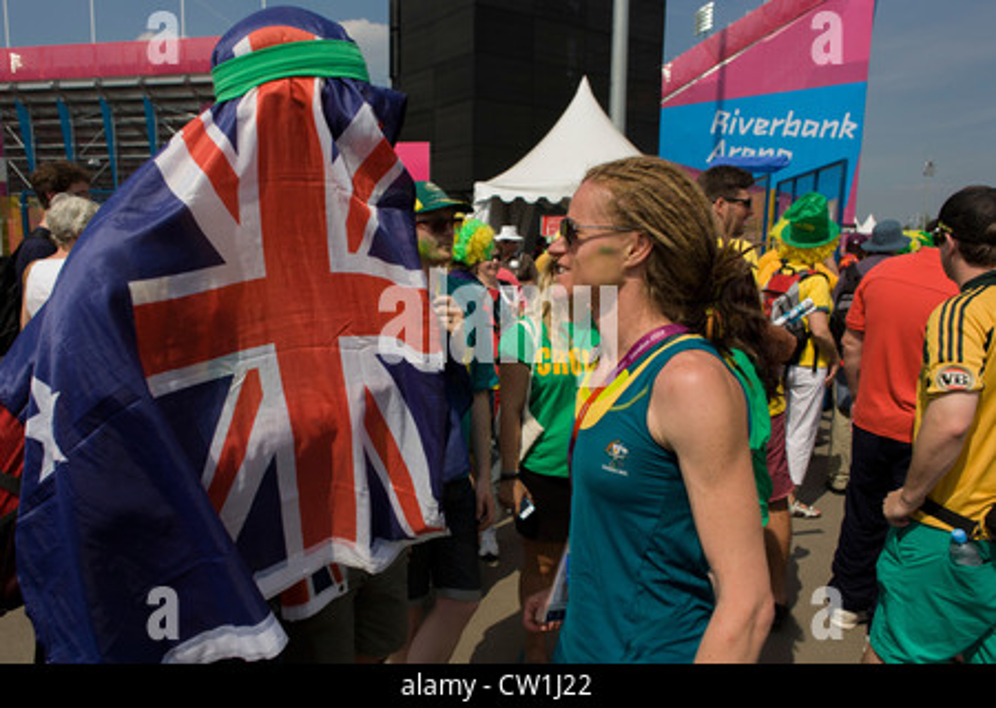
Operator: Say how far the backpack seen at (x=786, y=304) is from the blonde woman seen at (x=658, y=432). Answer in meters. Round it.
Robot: about 2.3m
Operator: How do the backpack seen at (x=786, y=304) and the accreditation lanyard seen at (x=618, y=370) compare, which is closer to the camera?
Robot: the accreditation lanyard
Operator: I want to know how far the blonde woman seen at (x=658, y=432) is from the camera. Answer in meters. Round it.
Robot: about 1.2m
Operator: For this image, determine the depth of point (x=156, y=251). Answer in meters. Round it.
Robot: about 1.2m
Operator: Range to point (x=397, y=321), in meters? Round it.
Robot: about 1.4m
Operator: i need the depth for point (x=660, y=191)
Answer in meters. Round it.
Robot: about 1.3m
